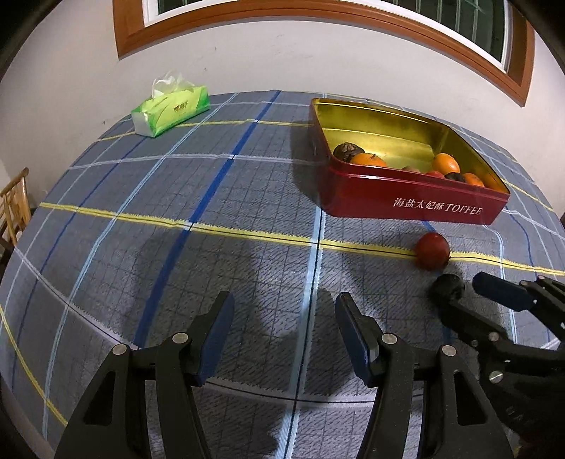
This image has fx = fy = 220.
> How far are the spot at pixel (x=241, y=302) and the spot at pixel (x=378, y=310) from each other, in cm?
Roughly 8.9 cm in a straight line.
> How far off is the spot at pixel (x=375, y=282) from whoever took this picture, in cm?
14.0 cm or so.
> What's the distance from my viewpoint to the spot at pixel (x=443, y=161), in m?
I'd say 0.202 m.
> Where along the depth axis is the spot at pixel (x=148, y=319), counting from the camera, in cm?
Approximately 12.1 cm.
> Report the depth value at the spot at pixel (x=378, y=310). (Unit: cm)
Roughly 12.8 cm from the viewpoint.
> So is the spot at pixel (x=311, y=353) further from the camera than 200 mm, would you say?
no
